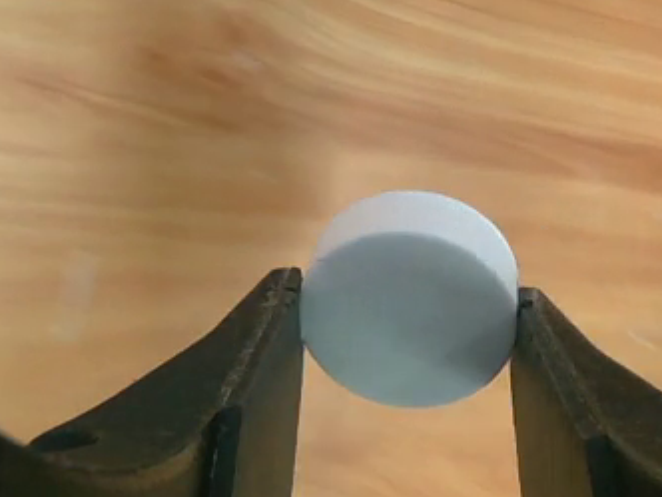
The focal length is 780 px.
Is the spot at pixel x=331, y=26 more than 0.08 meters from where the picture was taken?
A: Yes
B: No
A: Yes
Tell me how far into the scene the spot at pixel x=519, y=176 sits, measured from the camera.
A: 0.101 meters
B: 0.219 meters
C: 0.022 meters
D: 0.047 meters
B: 0.219 meters
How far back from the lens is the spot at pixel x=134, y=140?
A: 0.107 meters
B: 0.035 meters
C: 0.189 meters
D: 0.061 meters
C: 0.189 meters
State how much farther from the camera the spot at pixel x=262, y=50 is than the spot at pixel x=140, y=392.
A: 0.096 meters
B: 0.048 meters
A: 0.096 meters
